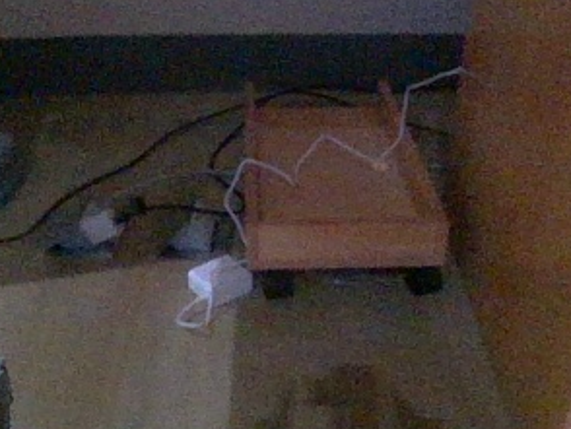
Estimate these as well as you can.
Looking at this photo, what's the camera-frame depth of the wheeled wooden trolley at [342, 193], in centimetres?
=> about 108.4 centimetres
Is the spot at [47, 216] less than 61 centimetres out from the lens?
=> no
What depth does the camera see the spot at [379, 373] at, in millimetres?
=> about 877 millimetres
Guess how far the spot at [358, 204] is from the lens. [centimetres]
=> about 106.1 centimetres
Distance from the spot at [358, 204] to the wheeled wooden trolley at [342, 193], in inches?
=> about 1.3 inches
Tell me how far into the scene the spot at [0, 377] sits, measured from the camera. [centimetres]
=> about 9.6 centimetres
